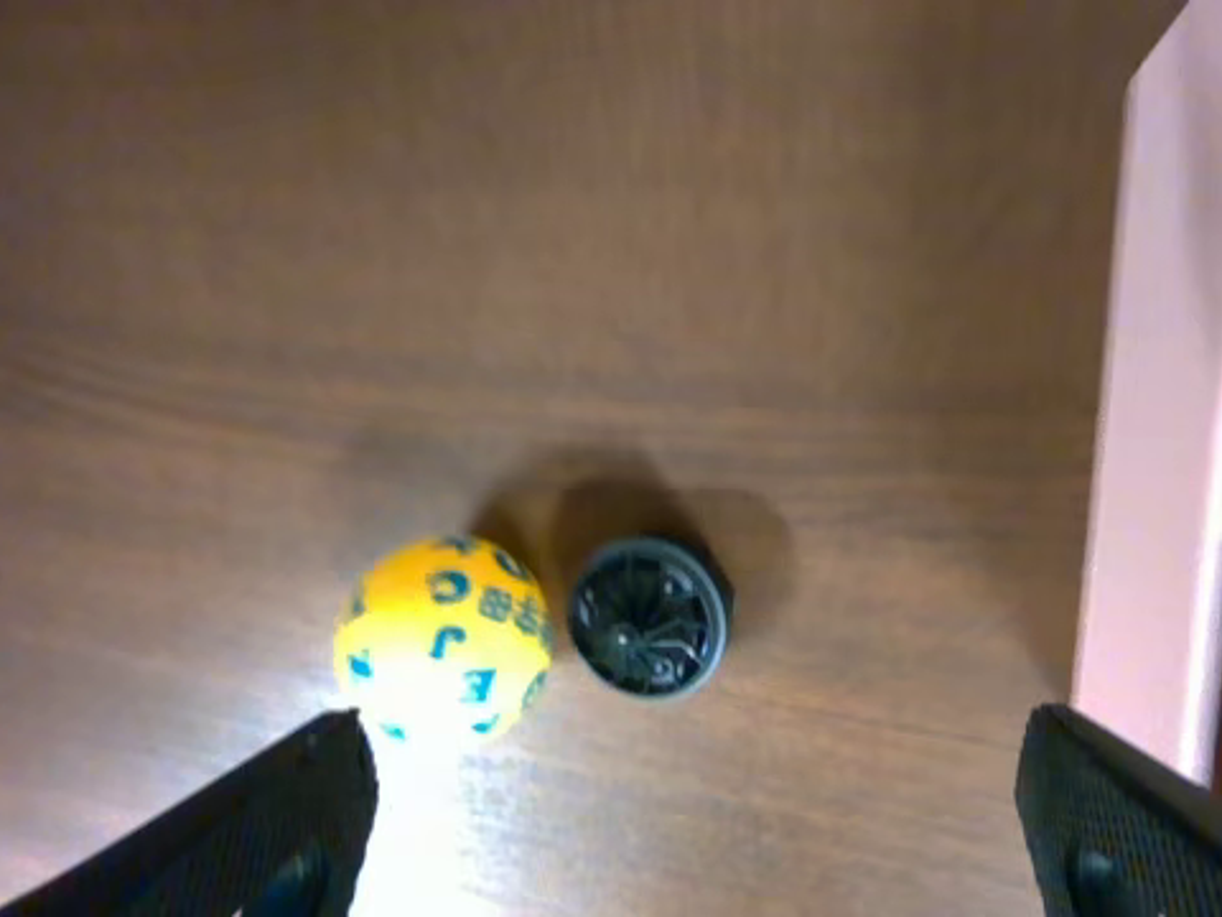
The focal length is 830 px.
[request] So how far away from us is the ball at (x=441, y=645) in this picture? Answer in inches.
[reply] 9.3 inches from the camera.
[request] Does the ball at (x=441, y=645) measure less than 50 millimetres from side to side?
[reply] No.
